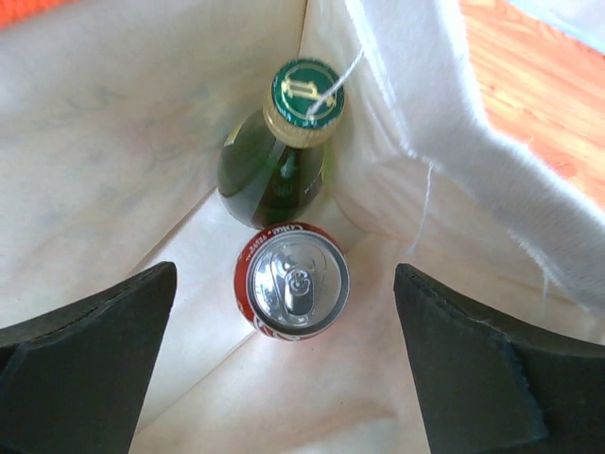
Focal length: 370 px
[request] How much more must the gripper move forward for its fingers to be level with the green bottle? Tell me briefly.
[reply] Around 5.3 cm to go.
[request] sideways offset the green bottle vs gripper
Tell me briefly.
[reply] Best guess: 0.2 cm to the right.
